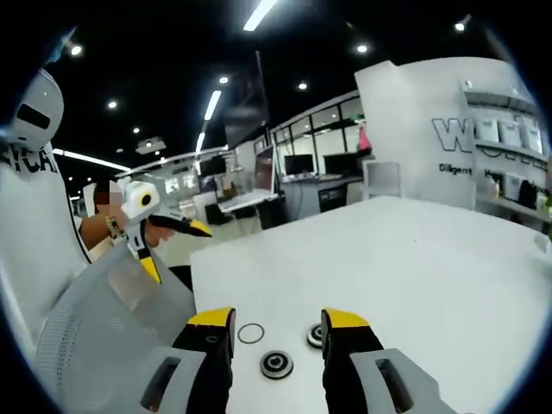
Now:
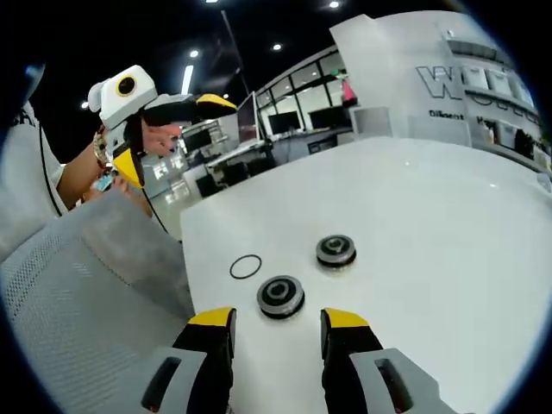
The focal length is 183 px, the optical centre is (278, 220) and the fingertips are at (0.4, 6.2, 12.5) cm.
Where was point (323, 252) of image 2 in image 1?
[312, 337]
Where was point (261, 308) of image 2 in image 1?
[262, 370]
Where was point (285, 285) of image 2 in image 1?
[281, 359]
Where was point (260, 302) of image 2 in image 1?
[261, 366]
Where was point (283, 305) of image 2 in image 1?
[278, 373]
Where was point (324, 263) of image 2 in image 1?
[313, 346]
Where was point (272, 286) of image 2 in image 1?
[272, 358]
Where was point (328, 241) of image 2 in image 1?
[316, 328]
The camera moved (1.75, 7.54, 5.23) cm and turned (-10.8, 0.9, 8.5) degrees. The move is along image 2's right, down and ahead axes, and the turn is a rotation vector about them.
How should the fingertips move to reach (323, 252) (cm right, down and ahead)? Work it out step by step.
Match in image 1: (312, 337)
Lens distortion: too large to triangulate
Estimated depth: about 18.2 cm
Right of the camera: about 4.7 cm
Down from the camera: about 3.2 cm
From the fingertips = (right, down, depth) - fingertips = (4.7, 3.2, 18.2) - (0.4, 6.2, 12.5) = (4.3, -3.0, 5.7) cm
Would closing now pinch that exact spot? no
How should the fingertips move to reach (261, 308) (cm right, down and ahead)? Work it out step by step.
Match in image 1: (262, 370)
Lens distortion: too large to triangulate
Estimated depth: about 14.4 cm
Right of the camera: about -1.4 cm
Down from the camera: about 7.5 cm
From the fingertips = (right, down, depth) - fingertips = (-1.4, 7.5, 14.4) - (0.4, 6.2, 12.5) = (-1.8, 1.3, 1.9) cm
Would closing now pinch that exact spot? no
